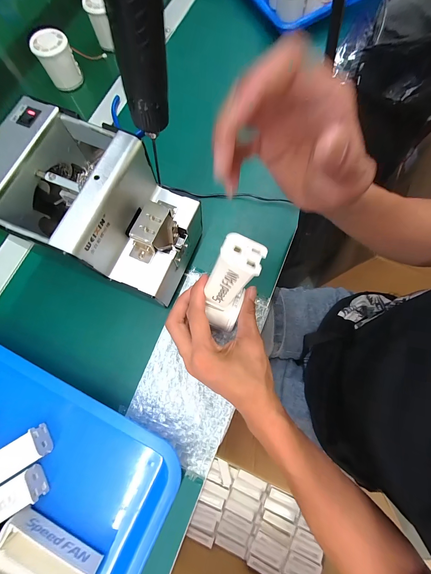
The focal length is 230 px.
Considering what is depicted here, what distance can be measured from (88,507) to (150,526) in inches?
3.47

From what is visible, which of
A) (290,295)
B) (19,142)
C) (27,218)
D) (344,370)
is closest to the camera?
(19,142)

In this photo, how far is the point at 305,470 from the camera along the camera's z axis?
24.0cm

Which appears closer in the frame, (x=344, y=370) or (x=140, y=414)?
(x=140, y=414)

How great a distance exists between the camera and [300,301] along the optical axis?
445 millimetres

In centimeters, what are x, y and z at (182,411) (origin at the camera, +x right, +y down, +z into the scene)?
(-4.1, 15.1, 28.6)

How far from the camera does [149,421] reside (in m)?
0.28

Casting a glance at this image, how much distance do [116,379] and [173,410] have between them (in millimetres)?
86

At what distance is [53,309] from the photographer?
1.101 feet

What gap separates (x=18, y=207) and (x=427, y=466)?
17.07 inches

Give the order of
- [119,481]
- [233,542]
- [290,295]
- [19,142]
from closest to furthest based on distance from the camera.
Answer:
[19,142]
[119,481]
[290,295]
[233,542]

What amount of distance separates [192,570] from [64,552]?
0.68 m

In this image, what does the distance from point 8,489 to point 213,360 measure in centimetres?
26.0

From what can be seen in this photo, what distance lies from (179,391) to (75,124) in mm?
305

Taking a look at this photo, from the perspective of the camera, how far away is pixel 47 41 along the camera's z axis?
0.38m

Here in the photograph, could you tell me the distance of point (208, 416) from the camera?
284mm

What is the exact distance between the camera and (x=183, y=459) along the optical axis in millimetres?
274

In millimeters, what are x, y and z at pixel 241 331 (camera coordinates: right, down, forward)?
(27, 48, 250)

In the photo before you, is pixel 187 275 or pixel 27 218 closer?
pixel 27 218

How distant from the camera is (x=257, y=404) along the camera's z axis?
23.6 centimetres

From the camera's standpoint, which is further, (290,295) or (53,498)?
(290,295)

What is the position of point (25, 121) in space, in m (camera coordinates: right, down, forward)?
(-0.173, -0.151, 0.214)

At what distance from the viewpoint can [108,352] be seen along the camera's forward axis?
0.32 m
